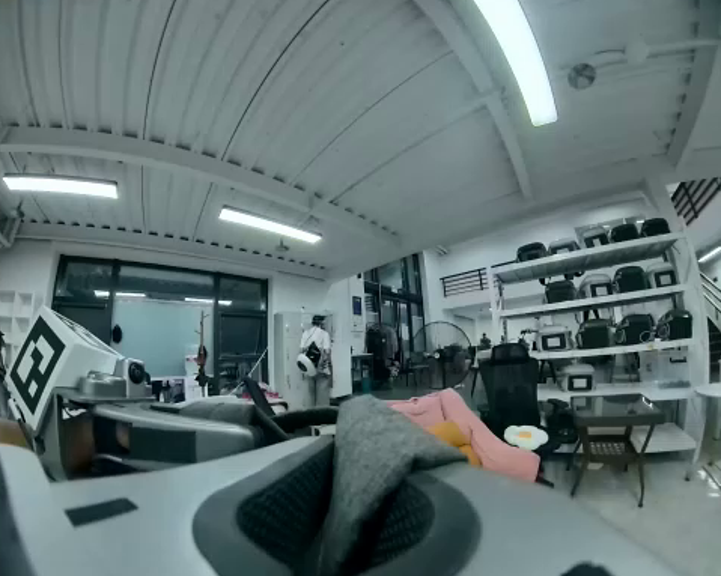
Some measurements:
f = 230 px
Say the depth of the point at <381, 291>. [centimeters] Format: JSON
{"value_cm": 669.6}
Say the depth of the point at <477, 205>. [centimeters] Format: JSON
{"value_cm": 286.9}
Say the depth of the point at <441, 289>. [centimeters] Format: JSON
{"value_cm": 896.0}
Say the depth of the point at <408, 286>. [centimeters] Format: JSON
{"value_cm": 772.1}
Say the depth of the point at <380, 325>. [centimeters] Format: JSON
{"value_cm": 586.0}
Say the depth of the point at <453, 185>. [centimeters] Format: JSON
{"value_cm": 251.4}
